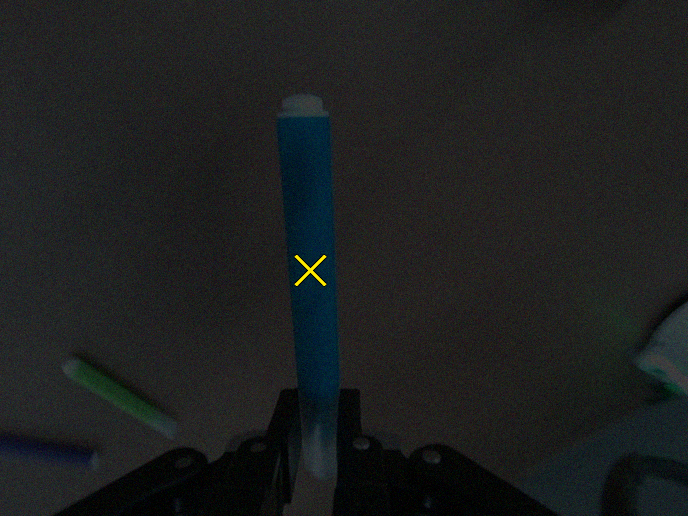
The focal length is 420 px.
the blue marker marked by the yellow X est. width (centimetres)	1.5
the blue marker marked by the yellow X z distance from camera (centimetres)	12.7
